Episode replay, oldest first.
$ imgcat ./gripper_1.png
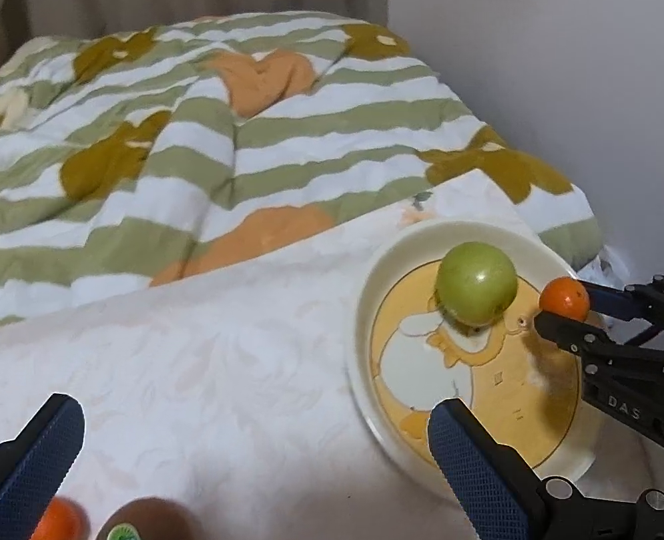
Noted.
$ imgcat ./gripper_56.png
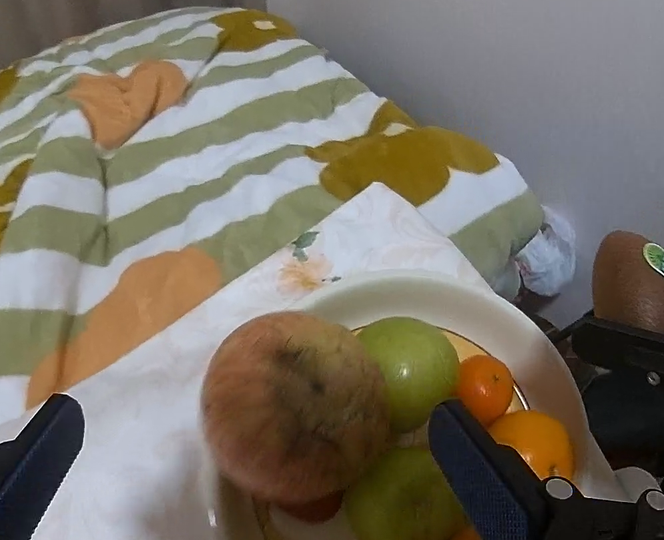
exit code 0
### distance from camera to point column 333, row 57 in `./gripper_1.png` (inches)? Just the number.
32.6

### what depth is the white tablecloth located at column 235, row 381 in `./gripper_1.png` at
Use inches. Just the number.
9.4

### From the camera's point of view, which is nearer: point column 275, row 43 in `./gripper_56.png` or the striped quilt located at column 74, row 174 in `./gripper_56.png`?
striped quilt located at column 74, row 174 in `./gripper_56.png`

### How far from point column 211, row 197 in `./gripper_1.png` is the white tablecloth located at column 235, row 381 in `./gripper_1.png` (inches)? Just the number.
14.3

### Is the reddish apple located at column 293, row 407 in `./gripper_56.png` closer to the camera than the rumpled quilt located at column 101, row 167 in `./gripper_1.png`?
yes

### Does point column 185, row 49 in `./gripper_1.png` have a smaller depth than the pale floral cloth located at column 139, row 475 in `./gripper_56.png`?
no

